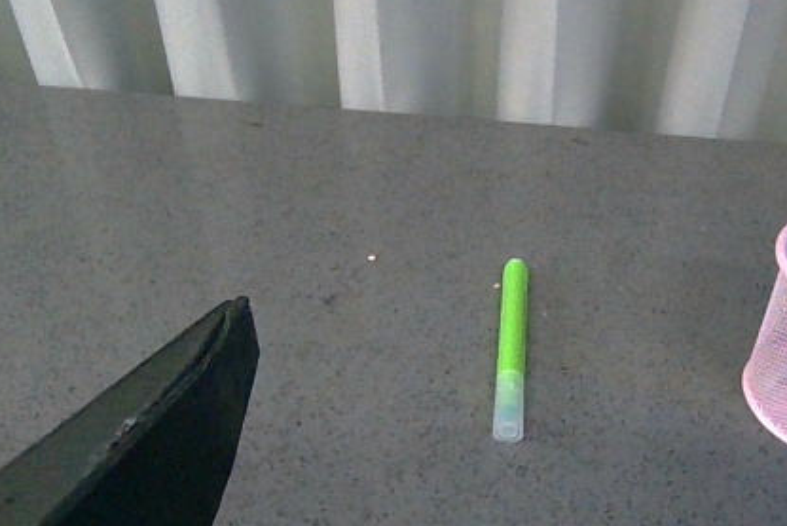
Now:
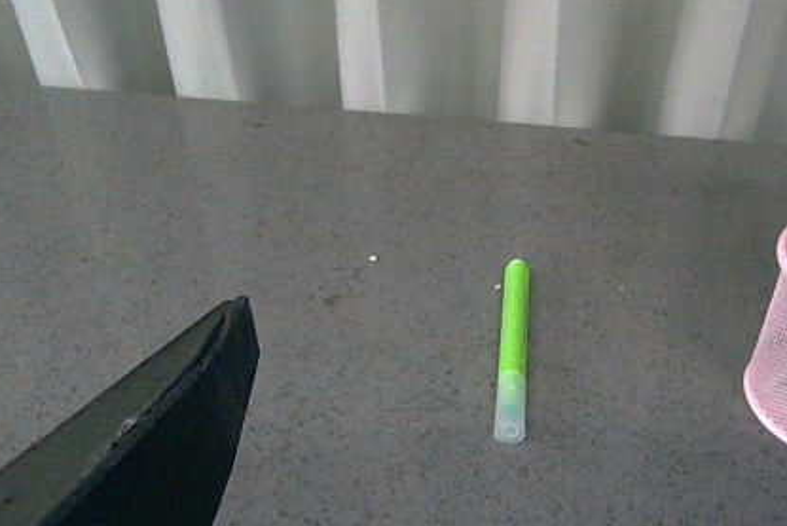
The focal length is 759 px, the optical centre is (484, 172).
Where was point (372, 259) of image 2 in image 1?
[371, 258]
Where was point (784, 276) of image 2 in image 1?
[782, 275]
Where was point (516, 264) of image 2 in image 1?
[515, 264]
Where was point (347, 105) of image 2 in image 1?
[346, 104]
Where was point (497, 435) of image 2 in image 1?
[496, 435]
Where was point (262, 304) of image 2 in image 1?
[261, 304]
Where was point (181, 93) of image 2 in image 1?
[179, 93]
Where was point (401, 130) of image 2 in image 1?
[399, 129]
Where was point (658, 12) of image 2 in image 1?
[657, 11]
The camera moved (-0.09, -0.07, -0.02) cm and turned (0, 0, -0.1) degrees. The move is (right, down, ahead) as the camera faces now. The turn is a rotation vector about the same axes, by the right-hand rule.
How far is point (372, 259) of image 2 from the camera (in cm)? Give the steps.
Match in image 1: (371, 258)
Lens distortion: small
Corrected for the turn = (371, 258) rotated by (0, 0, 0.1) degrees = (371, 258)
Parallax in x = 371 - 372 = -1 px, too small to triangulate
Depth by eye: about 50.8 cm
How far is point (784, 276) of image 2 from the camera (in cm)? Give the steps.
Match in image 1: (782, 275)
Lens distortion: small
Corrected for the turn = (782, 275) rotated by (0, 0, 0.1) degrees = (782, 276)
Parallax in x = 782 - 784 = -2 px, too small to triangulate
Depth by eye: about 37.0 cm
